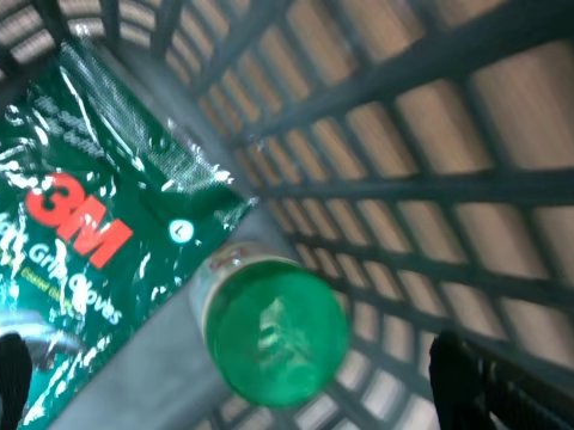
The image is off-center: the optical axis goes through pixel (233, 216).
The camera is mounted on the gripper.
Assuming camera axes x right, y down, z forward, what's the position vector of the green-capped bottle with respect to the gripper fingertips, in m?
0.016, 0.005, 0.070
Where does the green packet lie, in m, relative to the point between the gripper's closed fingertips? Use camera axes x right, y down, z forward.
-0.093, -0.027, 0.126
